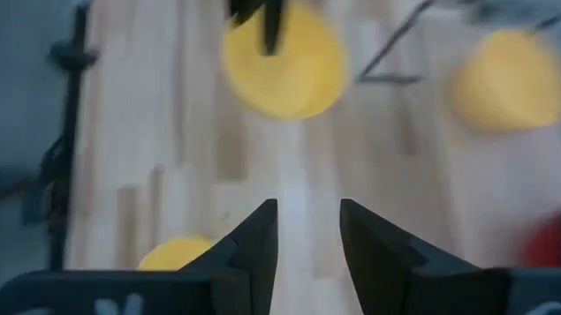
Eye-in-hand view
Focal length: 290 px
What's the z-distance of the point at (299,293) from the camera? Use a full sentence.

The estimated depth of the point at (299,293) from the camera is 395 mm.

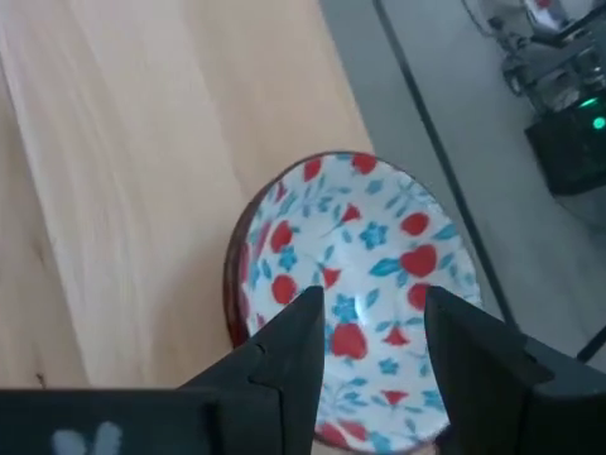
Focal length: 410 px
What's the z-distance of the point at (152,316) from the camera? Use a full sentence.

The estimated depth of the point at (152,316) from the camera is 182 mm.

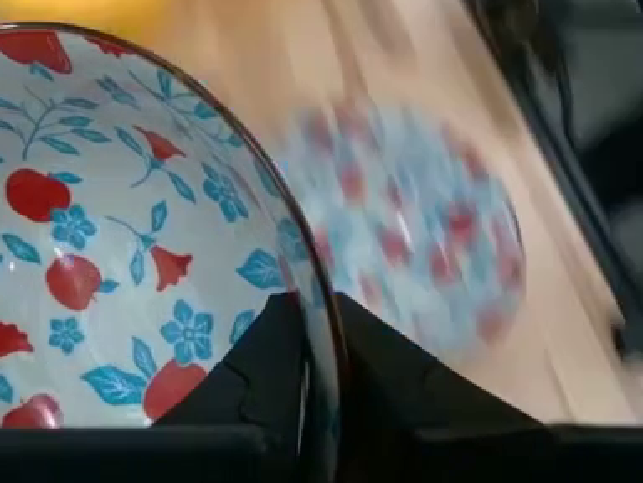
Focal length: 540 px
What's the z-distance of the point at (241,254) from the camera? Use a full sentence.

The estimated depth of the point at (241,254) from the camera is 124 mm.

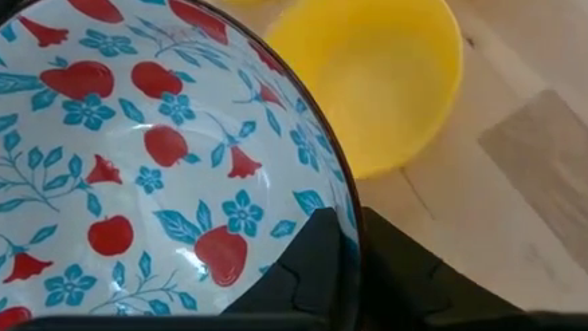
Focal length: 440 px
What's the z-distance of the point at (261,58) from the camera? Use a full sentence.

The estimated depth of the point at (261,58) from the camera is 92 mm.

